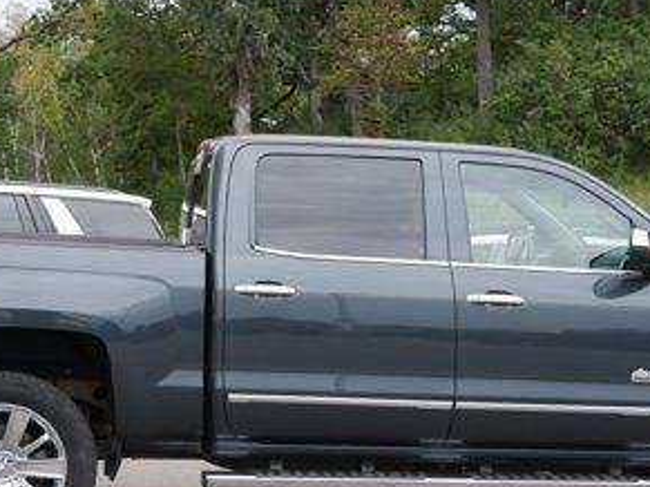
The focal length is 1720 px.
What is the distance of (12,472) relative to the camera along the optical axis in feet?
26.9

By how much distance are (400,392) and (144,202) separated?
5.76 meters

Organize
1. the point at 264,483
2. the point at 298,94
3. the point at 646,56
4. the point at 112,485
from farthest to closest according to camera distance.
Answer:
the point at 298,94 → the point at 646,56 → the point at 112,485 → the point at 264,483

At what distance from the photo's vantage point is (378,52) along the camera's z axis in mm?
56023

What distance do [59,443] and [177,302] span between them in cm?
88

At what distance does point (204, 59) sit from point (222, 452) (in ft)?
172

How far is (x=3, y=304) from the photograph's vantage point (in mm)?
8181

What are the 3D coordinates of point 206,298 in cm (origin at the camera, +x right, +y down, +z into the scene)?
(-57, 27, 835)

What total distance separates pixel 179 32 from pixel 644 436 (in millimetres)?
53204

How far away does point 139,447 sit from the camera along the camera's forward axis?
27.6ft

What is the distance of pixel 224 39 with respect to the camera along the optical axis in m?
54.7

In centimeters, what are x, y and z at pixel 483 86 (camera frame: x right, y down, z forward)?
(530, -526, 5775)

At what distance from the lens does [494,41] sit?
62.8m

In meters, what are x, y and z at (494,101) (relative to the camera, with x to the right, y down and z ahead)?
(5.34, -4.46, 54.32)

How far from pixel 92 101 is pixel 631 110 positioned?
109 ft

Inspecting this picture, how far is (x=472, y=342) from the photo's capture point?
27.7 ft

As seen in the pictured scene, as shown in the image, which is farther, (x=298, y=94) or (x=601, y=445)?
(x=298, y=94)

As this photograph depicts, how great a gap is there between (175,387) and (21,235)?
1068mm

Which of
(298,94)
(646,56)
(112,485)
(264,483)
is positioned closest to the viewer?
(264,483)

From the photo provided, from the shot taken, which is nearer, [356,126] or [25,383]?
[25,383]

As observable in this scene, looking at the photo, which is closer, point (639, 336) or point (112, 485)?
point (639, 336)

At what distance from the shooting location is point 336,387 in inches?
327

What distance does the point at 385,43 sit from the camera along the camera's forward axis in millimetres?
55969
